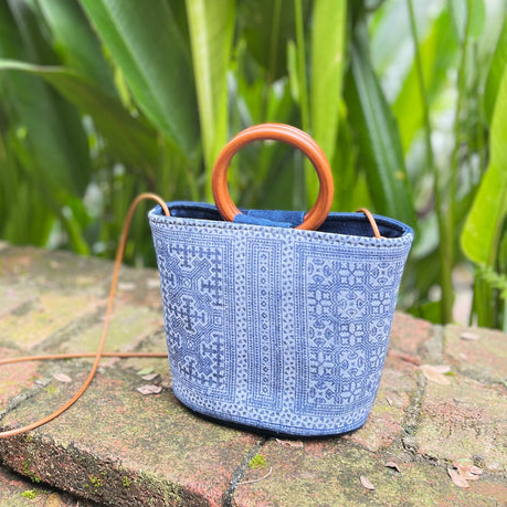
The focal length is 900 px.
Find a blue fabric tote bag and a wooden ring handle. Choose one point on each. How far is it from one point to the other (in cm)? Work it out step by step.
Blue fabric tote bag: at (277, 303), depth ≈ 81.3 cm
Wooden ring handle: at (293, 141), depth ≈ 82.0 cm
Offset in the image plane ≈ 14.6 cm
Depth offset = 82.0 - 81.3 = 0.7 cm
Straight-line distance = sqrt(offset in the image plane^2 + depth offset^2) = sqrt(14.6^2 + 0.7^2) = 14.6 cm
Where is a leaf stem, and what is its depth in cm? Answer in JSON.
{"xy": [431, 157], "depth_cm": 116.5}
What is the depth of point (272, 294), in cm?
81.2
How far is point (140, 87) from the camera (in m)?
1.088
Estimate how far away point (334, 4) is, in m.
1.087
